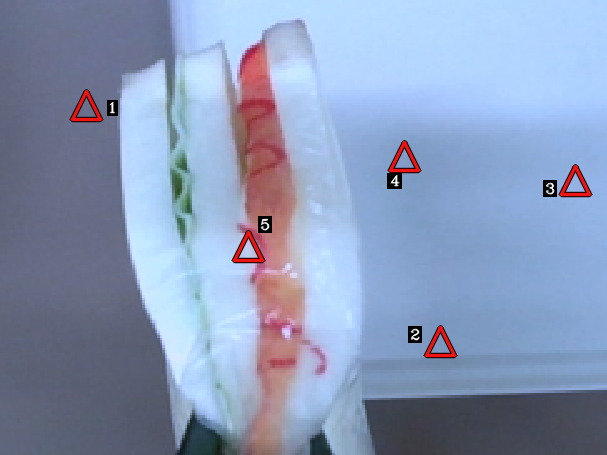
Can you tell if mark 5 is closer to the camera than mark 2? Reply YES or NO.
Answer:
YES.
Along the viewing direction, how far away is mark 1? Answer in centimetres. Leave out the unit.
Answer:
37
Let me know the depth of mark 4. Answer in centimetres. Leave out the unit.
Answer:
37
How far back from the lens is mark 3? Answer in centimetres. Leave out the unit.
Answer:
37
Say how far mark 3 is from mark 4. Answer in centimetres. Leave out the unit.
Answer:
9
